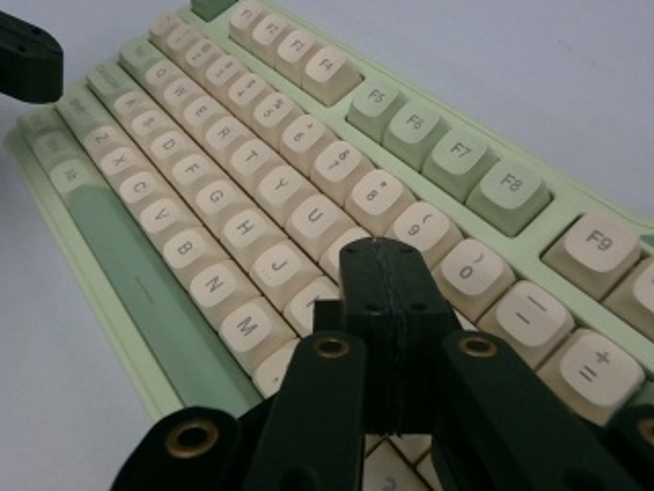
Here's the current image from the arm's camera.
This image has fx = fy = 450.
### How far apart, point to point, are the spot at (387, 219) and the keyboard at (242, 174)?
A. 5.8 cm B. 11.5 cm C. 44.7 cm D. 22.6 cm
A

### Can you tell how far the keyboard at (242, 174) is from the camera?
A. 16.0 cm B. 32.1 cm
A

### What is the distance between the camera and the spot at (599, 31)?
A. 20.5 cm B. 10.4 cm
A

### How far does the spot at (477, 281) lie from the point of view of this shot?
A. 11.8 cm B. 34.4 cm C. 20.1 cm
A

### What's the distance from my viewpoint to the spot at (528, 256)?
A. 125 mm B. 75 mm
A

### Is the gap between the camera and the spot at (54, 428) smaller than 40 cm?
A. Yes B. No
A

